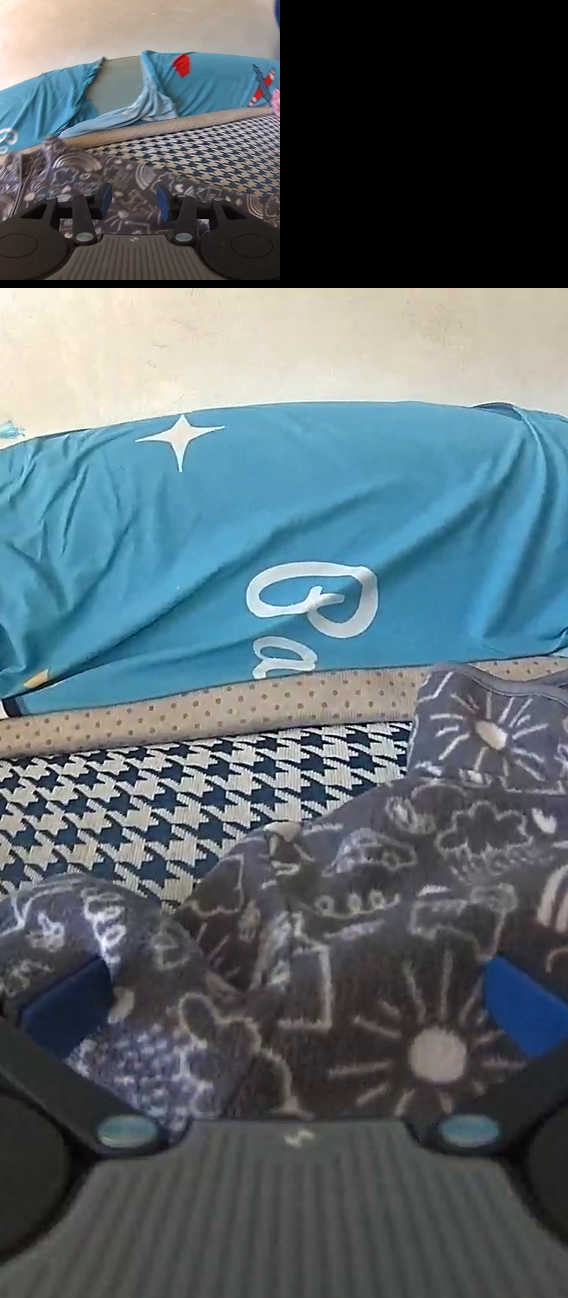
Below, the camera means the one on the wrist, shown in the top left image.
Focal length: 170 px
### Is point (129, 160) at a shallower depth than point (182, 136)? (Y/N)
Y

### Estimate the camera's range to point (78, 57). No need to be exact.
approx. 15 inches

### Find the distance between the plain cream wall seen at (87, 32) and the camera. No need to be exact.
approx. 14 inches

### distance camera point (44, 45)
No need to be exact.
approx. 14 inches

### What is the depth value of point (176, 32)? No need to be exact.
approx. 16 inches

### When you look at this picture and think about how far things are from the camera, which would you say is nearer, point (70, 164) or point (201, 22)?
point (70, 164)

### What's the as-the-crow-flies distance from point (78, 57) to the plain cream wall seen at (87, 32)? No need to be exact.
approx. 3 inches

